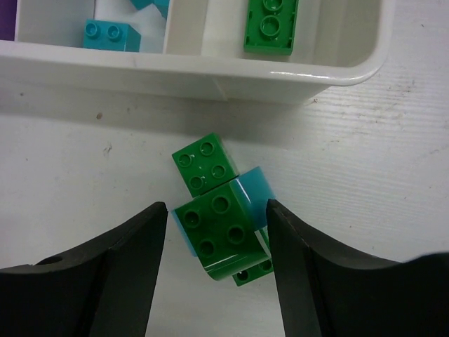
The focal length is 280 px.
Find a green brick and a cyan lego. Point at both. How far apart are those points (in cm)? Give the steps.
Green brick: at (205, 165), depth ≈ 16.8 cm
Cyan lego: at (105, 35), depth ≈ 18.4 cm
Difference in the image plane ≈ 11.1 cm
Depth difference = 18.4 - 16.8 = 1.6 cm
Total distance = √(difference in the image plane² + depth difference²) = √(11.1² + 1.6²) = 11.2 cm
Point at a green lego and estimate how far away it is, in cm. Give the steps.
Position in the image: (271, 17)
Edges: (246, 23), (295, 28)
Apparent span = √((295 - 246)² + (28 - 23)²) = 49 px
True span ≈ 3.2 cm
Depth = focal length · true span / apparent span = 280 · 3.2 / 49 = 18.3 cm
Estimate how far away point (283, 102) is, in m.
0.19
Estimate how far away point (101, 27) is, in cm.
18.4
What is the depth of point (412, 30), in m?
0.18
